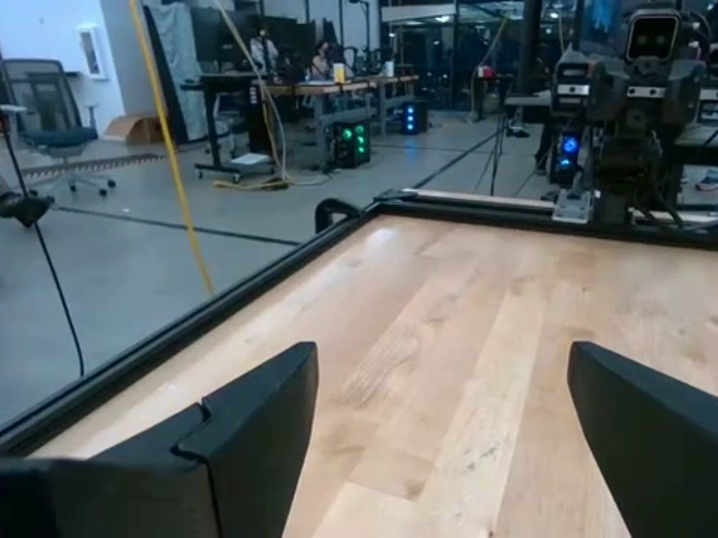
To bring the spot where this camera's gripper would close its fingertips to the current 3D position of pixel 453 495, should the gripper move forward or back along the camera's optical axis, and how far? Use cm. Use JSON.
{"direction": "forward", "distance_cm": 17.9}

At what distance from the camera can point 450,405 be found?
0.363m

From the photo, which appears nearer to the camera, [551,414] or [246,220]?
[551,414]

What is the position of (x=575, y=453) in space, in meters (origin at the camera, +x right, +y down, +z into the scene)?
(0.145, 0.124, 0.310)

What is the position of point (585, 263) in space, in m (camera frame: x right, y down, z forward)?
(0.289, -0.007, 0.594)

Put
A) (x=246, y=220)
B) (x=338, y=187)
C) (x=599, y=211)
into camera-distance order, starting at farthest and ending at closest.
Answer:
(x=338, y=187) → (x=246, y=220) → (x=599, y=211)

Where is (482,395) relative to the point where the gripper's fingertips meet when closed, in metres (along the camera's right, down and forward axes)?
(0.078, 0.079, 0.264)

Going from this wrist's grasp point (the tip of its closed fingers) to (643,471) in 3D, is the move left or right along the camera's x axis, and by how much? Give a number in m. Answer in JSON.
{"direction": "right", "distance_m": 0.029}

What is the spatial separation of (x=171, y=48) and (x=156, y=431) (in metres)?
5.186

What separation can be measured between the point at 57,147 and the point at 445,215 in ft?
14.471

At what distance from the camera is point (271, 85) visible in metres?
4.626

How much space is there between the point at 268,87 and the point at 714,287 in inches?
181.06

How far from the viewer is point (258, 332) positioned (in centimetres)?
47.6

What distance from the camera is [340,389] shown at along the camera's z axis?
15.26 inches

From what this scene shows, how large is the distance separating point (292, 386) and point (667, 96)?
1.699ft

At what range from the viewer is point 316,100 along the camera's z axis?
4864mm

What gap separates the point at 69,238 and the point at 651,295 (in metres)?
3.601

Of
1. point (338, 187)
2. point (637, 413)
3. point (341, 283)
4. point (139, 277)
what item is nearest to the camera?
point (637, 413)

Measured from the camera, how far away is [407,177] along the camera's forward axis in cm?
458.4

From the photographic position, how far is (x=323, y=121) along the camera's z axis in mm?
4938

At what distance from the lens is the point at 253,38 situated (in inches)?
178.67

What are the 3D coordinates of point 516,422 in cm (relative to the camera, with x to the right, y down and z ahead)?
(11.5, 11.1, 34.1)

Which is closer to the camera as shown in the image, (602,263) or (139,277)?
(602,263)

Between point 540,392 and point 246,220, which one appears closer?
point 540,392

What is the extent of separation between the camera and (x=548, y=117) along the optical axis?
128.2 centimetres

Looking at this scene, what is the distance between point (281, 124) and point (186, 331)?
188.85 inches

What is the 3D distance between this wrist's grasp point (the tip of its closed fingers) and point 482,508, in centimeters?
21.4
